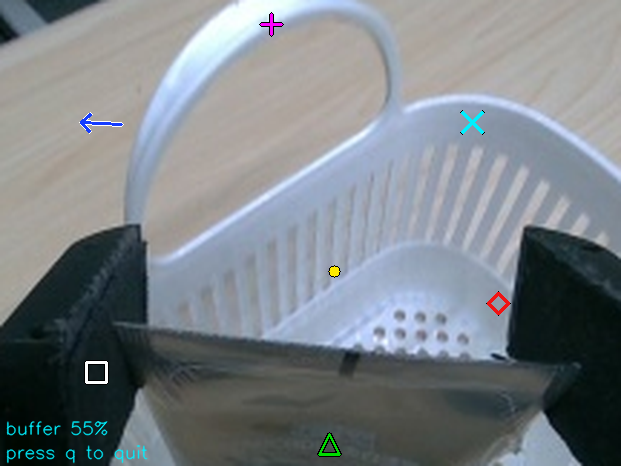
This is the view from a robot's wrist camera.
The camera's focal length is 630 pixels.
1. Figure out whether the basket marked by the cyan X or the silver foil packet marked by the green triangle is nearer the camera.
silver foil packet
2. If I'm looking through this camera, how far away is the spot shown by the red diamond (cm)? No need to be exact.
25
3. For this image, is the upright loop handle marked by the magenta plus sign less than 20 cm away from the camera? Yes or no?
Yes
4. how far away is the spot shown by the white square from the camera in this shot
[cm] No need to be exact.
8
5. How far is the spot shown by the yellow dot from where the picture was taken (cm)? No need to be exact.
23
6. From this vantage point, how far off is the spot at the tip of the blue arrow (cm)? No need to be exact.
33
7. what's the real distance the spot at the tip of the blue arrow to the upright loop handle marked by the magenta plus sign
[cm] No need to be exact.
23
